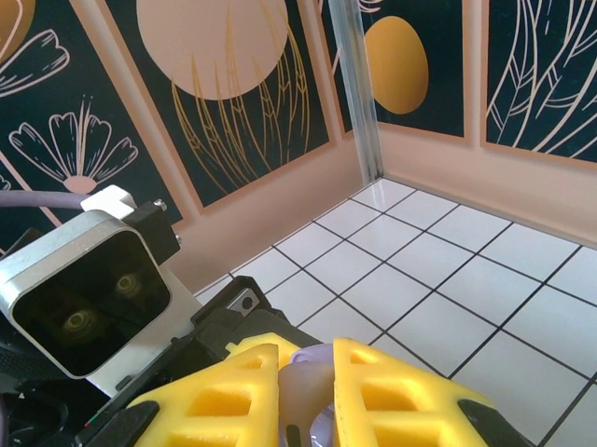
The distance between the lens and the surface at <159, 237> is 14.5 centimetres.
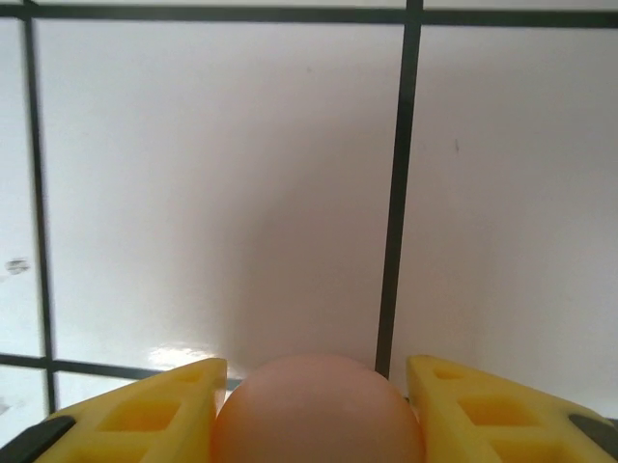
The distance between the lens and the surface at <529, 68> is 8.9 centimetres.
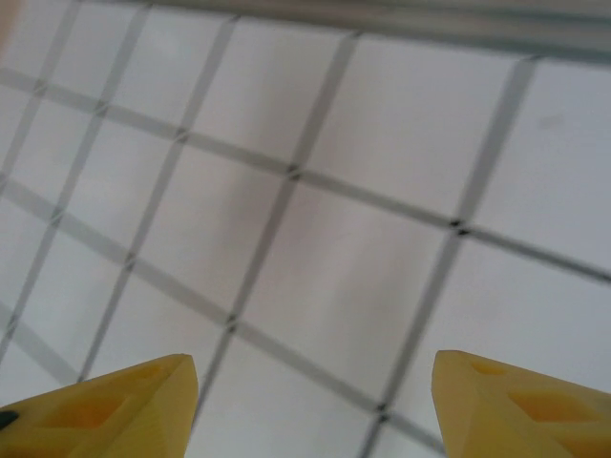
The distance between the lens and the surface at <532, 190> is 17.6 centimetres.
